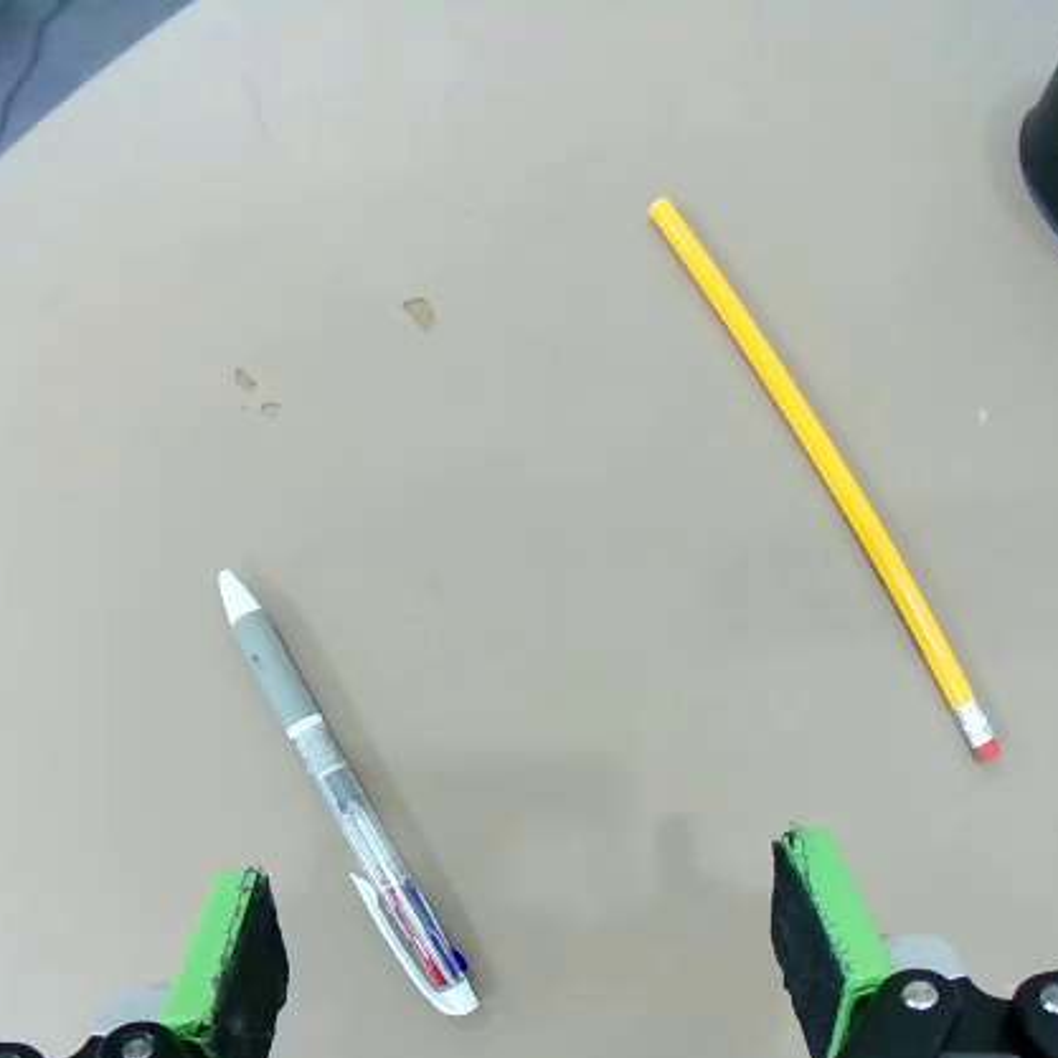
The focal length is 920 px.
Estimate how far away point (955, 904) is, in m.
0.225
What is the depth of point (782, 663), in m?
0.241
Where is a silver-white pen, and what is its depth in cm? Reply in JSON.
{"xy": [338, 790], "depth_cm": 24.8}
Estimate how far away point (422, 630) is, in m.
0.258
